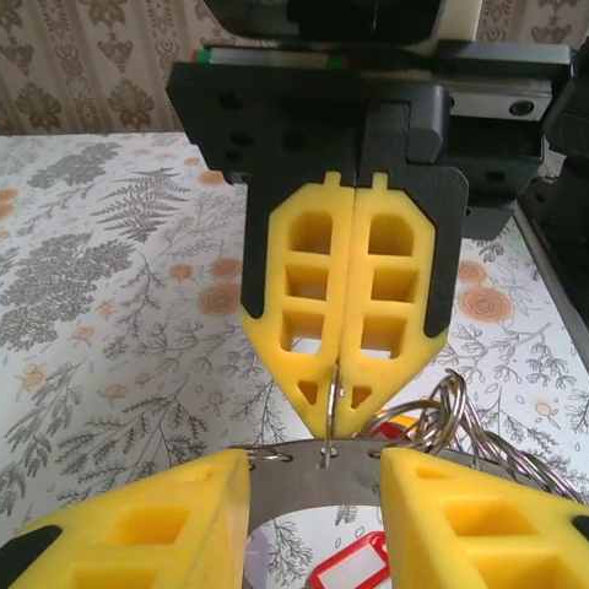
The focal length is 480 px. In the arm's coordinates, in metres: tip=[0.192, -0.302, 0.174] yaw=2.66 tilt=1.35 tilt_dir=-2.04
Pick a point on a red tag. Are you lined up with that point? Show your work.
Red tag: pixel (377, 558)
Going straight down, the gripper lands: below the image
Offset right in the image ≈ 0.020 m
Offset up in the image ≈ 0.049 m
Image right, in the arm's axes = (cos(yaw), sin(yaw)) = (cos(2.66), sin(2.66)) = (-0.886, 0.463)
Image up, in the arm's axes = (-sin(yaw), cos(yaw)) = (-0.463, -0.886)
Move = offset right * image right + offset up * image up = 0.020 * (-0.886, 0.463) + 0.049 * (-0.463, -0.886) = (-0.040, -0.034) m
New position = tip + move = (0.192, -0.302) + (-0.040, -0.034) = (0.152, -0.336) m
Distance to move = sqrt((-0.040)^2 + (-0.034)^2) = 0.052 m
Lined up (within 0.02 m)? 0.052 >= 0.02, so no
